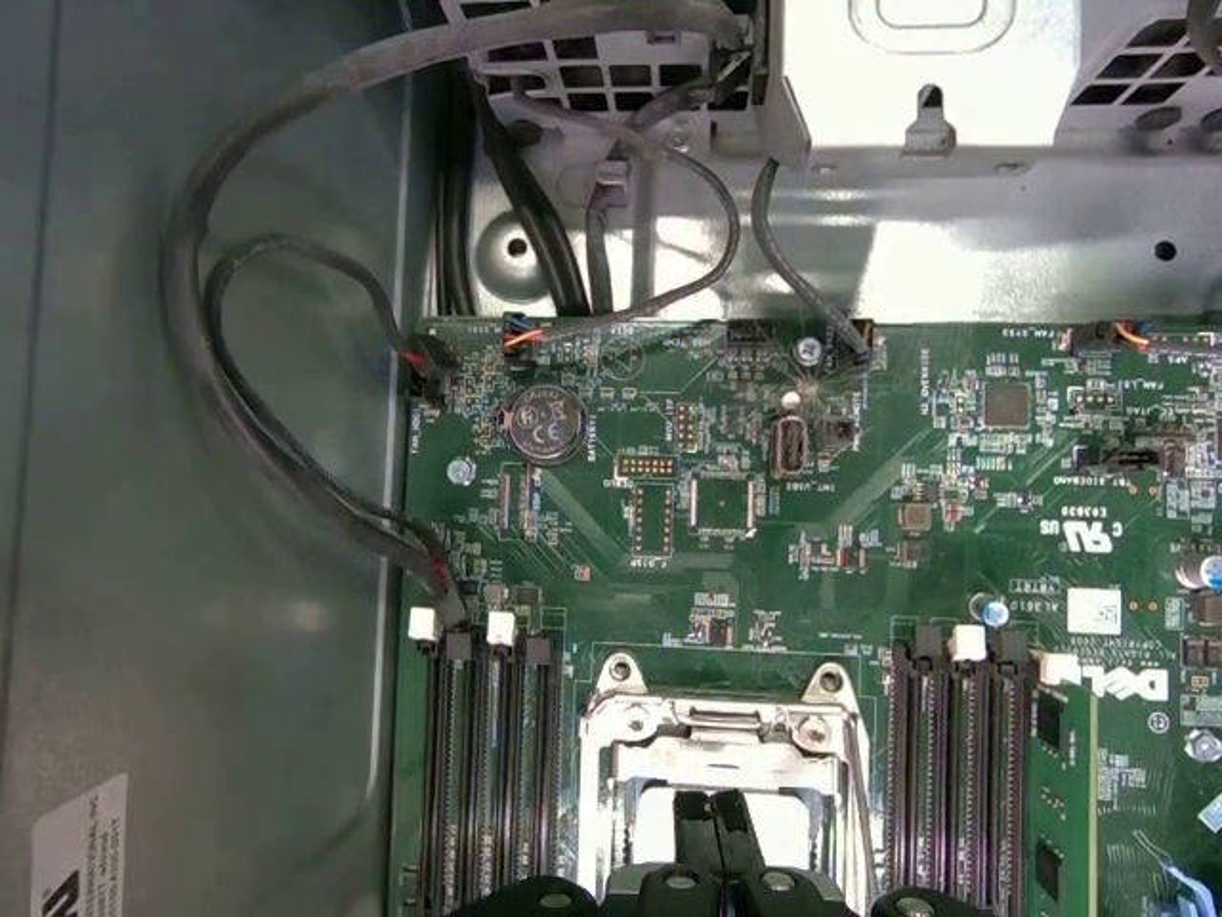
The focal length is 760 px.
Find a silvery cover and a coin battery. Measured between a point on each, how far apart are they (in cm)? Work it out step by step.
Silvery cover: at (711, 726), depth ~ 19.8 cm
Coin battery: at (550, 426), depth ~ 20.5 cm
Gap in the image plane ~ 8.9 cm
Depth gap = 20.5 - 19.8 = 0.7 cm
Distance = sqrt(gap in the image plane**2 + depth gap**2) = sqrt(8.9**2 + 0.7**2) = 8.9 cm
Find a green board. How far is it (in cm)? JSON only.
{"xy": [860, 518], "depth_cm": 20.1}
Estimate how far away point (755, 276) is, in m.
0.221
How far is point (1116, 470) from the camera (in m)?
0.194
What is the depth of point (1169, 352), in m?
0.196
